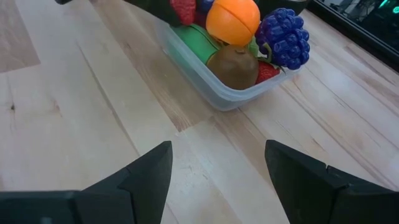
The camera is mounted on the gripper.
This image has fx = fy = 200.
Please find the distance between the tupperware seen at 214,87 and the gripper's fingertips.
0.087 m.
